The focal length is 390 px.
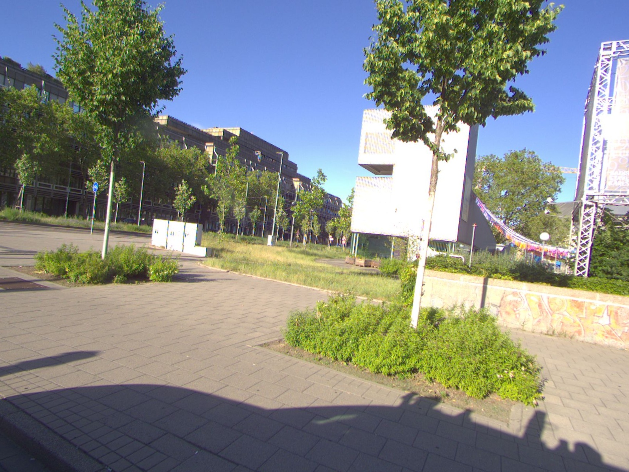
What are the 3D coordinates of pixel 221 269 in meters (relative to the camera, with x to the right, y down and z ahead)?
(-2.93, 1.02, 12.24)

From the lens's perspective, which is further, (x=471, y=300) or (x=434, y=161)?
(x=471, y=300)

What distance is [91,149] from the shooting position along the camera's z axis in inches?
2359

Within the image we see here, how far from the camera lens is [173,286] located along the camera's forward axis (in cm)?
826

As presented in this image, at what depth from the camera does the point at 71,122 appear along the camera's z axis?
52.1 m

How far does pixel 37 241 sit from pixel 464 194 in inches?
1134

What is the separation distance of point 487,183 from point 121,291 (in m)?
82.3

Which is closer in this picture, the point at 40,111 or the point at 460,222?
the point at 460,222

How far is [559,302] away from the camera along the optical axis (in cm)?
762

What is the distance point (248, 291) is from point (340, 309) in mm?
3270

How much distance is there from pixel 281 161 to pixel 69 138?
4268 centimetres

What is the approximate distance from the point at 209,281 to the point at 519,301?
691 cm

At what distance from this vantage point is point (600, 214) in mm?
14277

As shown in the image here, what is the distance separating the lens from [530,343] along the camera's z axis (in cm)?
667

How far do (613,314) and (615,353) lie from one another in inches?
33.0

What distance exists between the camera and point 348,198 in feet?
160

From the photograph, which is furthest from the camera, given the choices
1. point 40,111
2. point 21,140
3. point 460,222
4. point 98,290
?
point 40,111

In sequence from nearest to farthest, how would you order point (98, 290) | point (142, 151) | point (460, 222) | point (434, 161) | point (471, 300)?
1. point (434, 161)
2. point (98, 290)
3. point (471, 300)
4. point (142, 151)
5. point (460, 222)

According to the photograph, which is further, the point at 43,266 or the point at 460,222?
the point at 460,222

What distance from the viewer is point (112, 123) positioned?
8700 millimetres

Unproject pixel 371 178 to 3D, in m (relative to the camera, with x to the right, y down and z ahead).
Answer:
(5.16, -5.01, 35.38)

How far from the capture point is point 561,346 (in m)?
6.65

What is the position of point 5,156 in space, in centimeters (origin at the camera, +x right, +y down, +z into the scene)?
(-4369, -1078, 5520)
